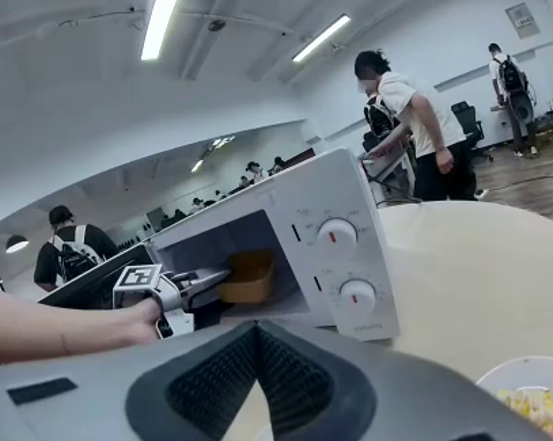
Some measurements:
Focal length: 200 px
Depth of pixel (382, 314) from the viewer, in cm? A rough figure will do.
22 centimeters
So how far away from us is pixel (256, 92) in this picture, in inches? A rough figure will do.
151 inches
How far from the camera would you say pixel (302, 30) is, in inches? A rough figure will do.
114 inches
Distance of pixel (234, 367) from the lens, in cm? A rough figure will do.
9 centimeters
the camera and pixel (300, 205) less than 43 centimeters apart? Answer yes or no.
yes
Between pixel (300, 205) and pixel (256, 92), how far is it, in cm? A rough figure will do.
452 centimeters
